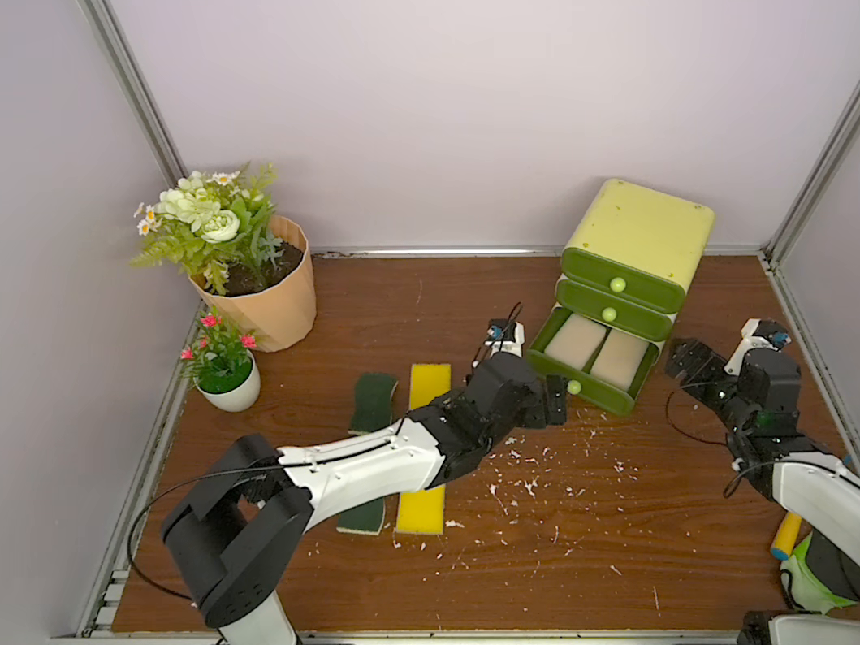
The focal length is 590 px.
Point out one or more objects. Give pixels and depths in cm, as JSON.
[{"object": "top green drawer", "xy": [610, 275], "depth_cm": 92.5}, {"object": "middle green drawer", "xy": [583, 298], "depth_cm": 97.4}, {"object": "pink flowers small plant", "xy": [222, 358], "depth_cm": 95.5}, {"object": "small white flower pot", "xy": [242, 397], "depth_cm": 94.9}, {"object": "white flowers green plant", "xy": [219, 227], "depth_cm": 84.3}]
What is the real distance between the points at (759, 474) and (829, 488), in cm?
9.7
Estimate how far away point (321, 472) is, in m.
0.504
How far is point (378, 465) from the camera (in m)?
0.551
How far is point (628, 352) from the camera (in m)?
1.027
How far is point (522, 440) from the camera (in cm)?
96.5
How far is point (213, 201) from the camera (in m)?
0.855
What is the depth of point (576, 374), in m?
0.988
